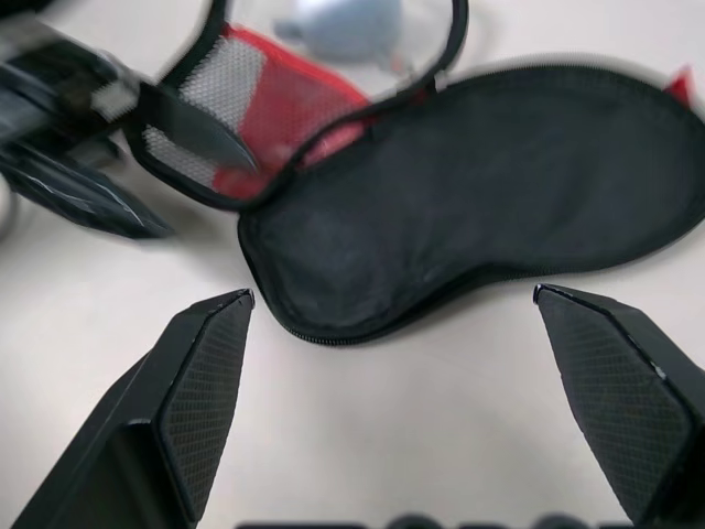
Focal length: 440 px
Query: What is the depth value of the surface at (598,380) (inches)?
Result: about 3.1 inches
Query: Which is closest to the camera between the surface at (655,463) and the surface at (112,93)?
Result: the surface at (655,463)
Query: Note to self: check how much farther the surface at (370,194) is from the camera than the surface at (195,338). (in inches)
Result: about 6.9 inches
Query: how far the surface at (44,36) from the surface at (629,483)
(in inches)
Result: about 10.3 inches
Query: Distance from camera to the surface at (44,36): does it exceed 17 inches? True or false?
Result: false
